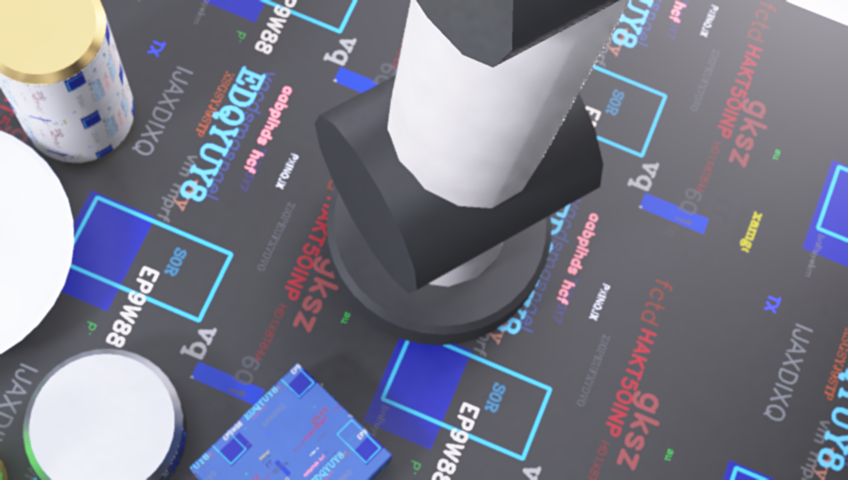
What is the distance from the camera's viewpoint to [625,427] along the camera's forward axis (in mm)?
796

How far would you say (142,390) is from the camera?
748mm

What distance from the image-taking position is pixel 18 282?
0.792 m

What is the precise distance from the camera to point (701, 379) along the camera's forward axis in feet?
2.651

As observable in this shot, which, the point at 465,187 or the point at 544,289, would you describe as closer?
the point at 465,187

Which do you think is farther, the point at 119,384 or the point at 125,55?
the point at 125,55

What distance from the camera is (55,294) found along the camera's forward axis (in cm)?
76.4

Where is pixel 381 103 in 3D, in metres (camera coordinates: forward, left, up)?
(0.650, 0.020, 0.065)

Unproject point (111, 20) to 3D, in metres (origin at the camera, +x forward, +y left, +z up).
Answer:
(0.852, 0.194, 0.136)

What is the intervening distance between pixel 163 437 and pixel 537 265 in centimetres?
22.9

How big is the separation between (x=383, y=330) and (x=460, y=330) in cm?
5.0

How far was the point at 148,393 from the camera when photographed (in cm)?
74.8

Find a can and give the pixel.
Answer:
(105, 420)

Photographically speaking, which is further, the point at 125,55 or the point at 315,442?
the point at 125,55

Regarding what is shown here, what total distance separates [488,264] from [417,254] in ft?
0.465

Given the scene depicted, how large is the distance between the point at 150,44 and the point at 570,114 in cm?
31.5

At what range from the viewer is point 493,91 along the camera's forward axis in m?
0.504

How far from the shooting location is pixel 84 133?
0.780 metres
